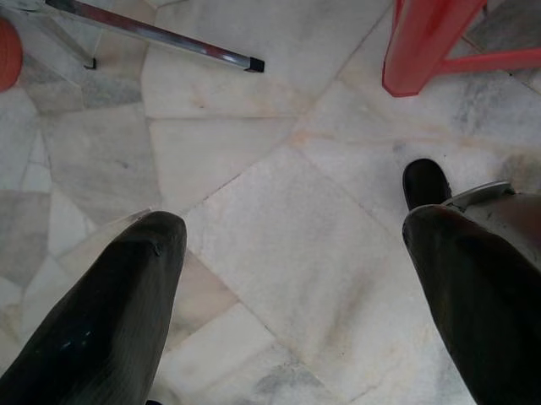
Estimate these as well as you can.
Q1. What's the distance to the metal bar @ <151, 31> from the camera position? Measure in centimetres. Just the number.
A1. 49.6

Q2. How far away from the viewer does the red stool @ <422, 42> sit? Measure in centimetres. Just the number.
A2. 36.9

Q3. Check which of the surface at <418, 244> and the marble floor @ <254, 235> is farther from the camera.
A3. marble floor @ <254, 235>

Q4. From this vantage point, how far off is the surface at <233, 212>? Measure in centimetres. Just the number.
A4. 68.7

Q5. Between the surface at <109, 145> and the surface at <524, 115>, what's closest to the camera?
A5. surface at <524, 115>

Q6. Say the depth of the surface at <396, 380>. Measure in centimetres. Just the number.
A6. 63.5

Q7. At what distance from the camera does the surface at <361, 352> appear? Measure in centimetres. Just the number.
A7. 64.6

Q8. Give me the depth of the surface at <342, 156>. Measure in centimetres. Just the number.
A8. 61.8

